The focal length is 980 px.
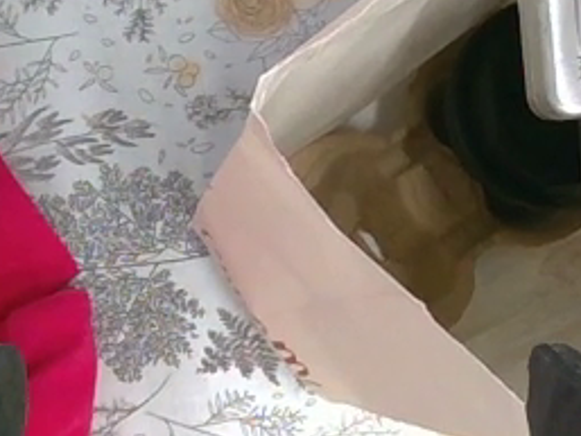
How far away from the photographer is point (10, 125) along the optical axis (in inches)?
19.36

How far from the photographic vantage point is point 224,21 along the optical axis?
502 mm

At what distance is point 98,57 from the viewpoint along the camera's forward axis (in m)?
0.497

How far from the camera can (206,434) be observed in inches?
18.89

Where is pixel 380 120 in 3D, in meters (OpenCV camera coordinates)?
(0.044, -0.047, 0.474)

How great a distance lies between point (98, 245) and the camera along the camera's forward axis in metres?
0.487

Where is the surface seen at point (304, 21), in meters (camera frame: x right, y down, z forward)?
(0.007, -0.101, 0.503)

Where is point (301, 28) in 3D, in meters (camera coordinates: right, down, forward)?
(0.006, -0.098, 0.503)

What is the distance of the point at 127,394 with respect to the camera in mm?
480

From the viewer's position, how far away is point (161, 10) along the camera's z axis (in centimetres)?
50.1

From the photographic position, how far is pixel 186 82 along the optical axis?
1.633 feet

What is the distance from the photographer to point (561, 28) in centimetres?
24.1
